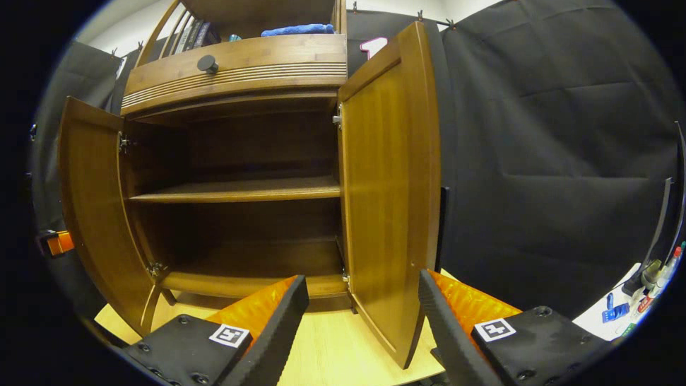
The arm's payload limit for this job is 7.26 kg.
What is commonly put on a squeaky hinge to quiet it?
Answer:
A little oil
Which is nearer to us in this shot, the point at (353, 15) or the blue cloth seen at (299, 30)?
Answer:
the blue cloth seen at (299, 30)
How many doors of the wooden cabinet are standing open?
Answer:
Two doors are standing open.
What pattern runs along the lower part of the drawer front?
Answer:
Horizontal grooved lines
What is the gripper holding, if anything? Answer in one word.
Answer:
Nothing
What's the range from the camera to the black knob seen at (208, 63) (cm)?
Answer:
31.3 centimeters
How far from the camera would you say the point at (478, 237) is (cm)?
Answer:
100.1 centimeters
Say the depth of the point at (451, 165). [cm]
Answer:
110.1 centimeters
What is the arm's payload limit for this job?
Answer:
The payload limit is 7.26 kg.
